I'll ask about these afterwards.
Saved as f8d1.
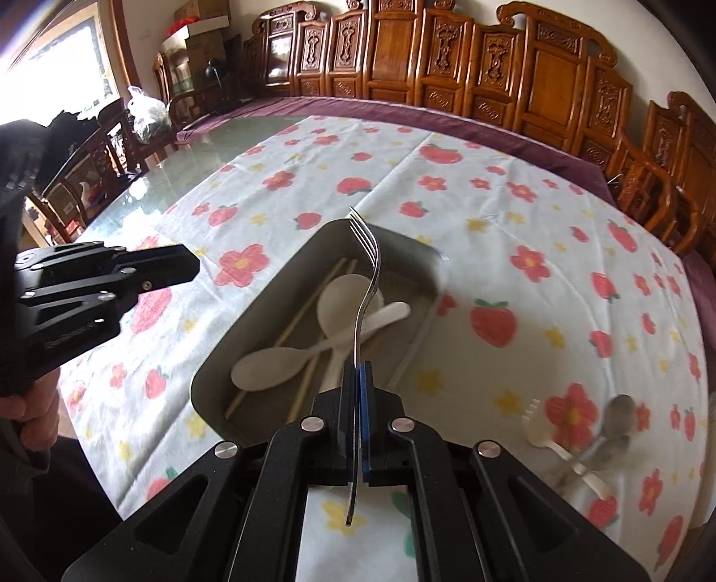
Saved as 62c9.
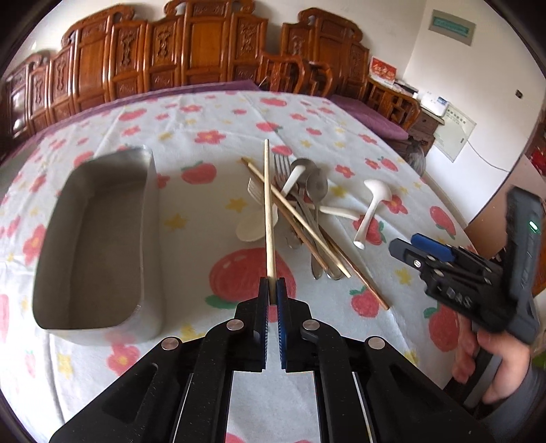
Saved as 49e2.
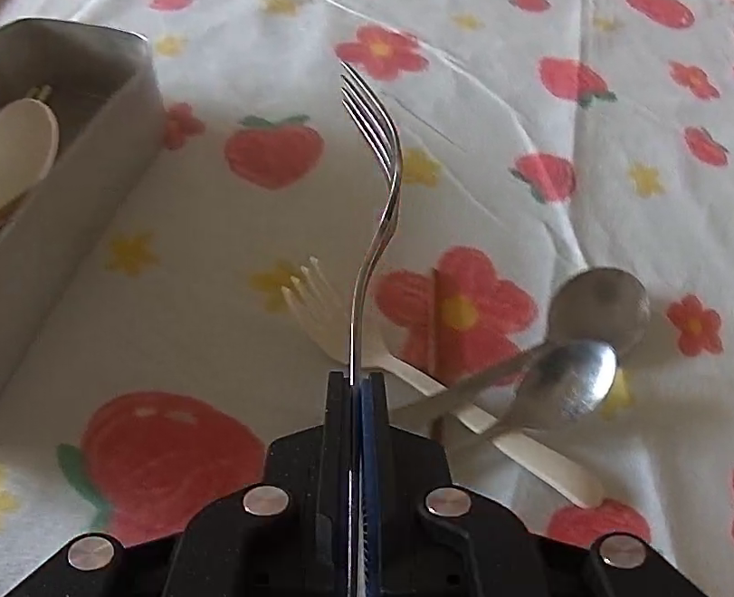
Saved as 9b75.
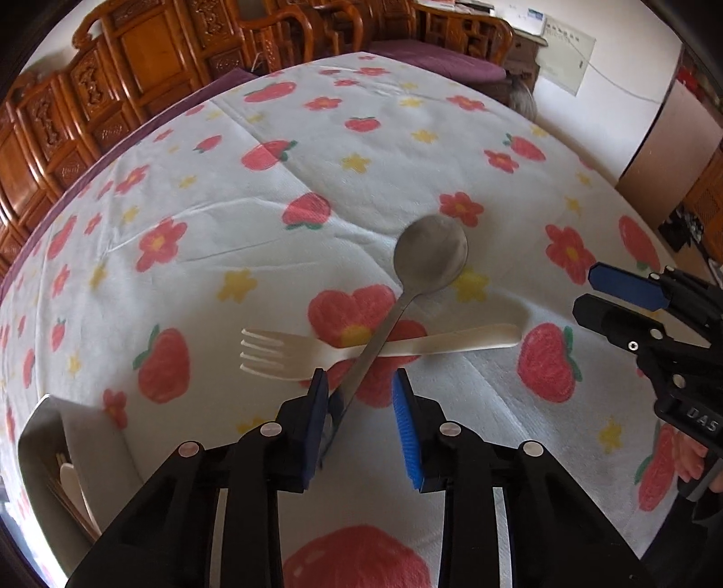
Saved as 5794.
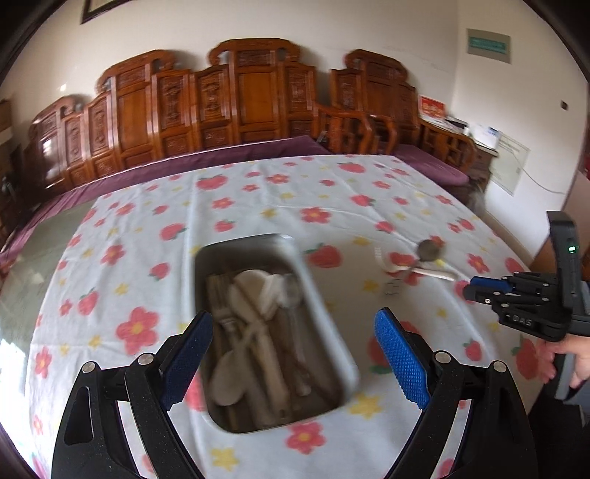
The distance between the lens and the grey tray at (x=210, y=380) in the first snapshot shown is 0.180 m.
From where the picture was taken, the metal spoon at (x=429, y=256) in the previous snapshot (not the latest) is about 0.162 m away.
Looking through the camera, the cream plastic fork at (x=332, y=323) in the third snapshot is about 0.228 m away.
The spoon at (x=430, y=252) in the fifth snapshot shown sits 0.330 m from the camera.
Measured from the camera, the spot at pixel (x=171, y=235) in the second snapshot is 0.200 m away.
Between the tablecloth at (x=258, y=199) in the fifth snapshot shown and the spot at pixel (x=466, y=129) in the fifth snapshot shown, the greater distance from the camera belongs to the spot at pixel (x=466, y=129) in the fifth snapshot shown.
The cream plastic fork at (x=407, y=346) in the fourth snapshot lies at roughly 0.141 m from the camera.
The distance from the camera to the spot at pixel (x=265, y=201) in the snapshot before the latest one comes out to 0.192 m.
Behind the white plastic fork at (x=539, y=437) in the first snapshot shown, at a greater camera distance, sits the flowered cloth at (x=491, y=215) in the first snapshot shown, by 0.155 m.
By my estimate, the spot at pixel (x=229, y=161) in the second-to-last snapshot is 0.220 m from the camera.
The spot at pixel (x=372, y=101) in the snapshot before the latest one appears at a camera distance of 0.263 m.
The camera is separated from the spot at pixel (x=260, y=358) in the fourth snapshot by 0.140 m.
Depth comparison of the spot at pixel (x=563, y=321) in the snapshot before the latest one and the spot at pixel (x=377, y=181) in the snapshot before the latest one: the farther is the spot at pixel (x=377, y=181) in the snapshot before the latest one.
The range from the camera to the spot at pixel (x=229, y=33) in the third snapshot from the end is 0.323 m.
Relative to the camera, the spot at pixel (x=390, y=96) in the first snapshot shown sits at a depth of 0.996 m.
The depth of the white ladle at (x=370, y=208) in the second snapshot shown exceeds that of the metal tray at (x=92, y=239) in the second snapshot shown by 0.102 m.
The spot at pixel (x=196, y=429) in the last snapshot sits 0.149 m from the camera.
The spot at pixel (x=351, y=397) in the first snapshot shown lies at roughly 0.096 m from the camera.
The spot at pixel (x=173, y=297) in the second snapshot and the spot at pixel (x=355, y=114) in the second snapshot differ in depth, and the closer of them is the spot at pixel (x=173, y=297) in the second snapshot.
